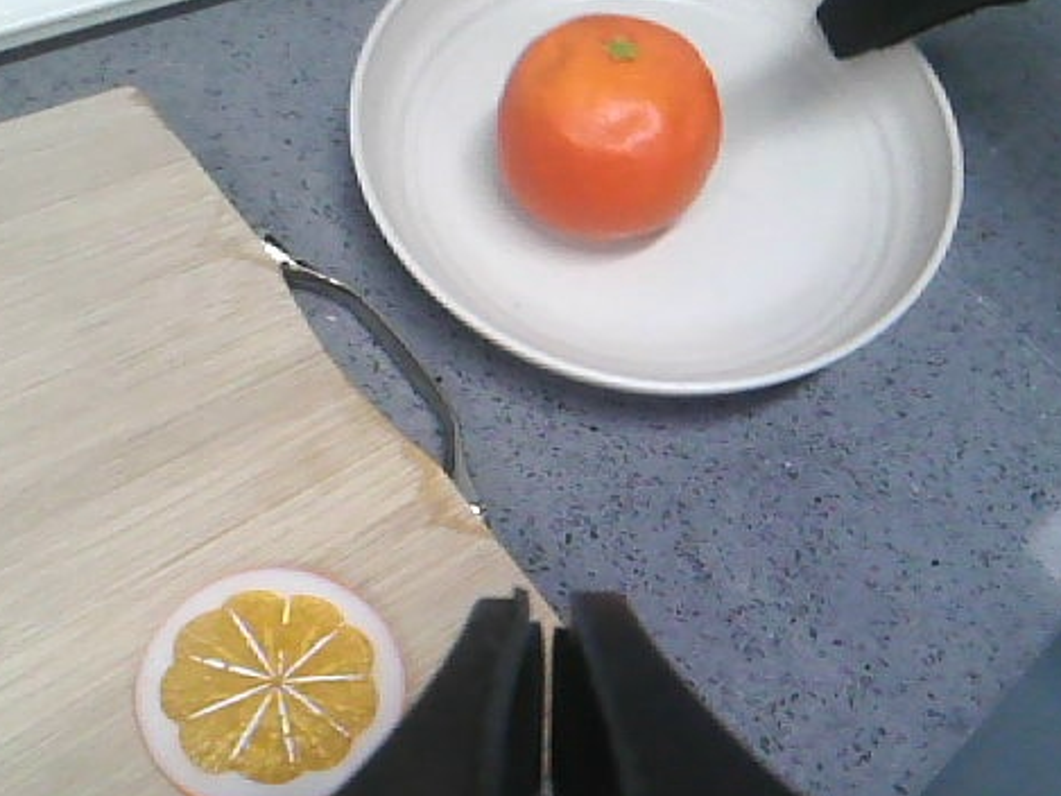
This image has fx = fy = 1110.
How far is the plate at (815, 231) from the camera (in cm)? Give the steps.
Actual span ≈ 20.7 cm
Edge pixels: (354, 156), (960, 156)
Apparent span = 960 − 354 = 606 px
Distance = focal length × actual span ÷ apparent span = 1110 × 20.7 ÷ 606 = 37.9 cm
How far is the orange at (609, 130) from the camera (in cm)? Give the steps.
Actual span ≈ 6.8 cm
Edge pixels: (609, 14), (609, 240)
Apparent span = 240 − 14 = 226 px
Distance = focal length × actual span ÷ apparent span = 1110 × 6.8 ÷ 226 = 33.4 cm
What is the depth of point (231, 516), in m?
0.28
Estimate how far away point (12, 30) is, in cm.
35.1
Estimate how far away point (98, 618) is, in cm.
25.6
